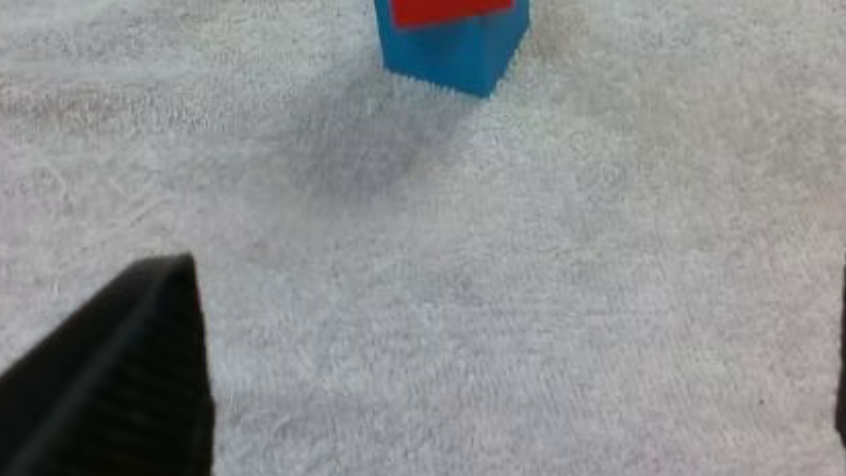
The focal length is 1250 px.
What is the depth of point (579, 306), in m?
0.373
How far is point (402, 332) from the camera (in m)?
0.370
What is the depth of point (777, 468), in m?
0.335
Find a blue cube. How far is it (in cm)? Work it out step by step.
Location: (466, 54)
Edge pixels: (379, 37), (528, 14)
Apparent size = √((528 − 379)² + (37 − 14)²) = 151 px
Actual size ≈ 5.3 cm
Distance from the camera = focal length × actual size / apparent size = 1250 × 5.3 / 151 = 43.9 cm
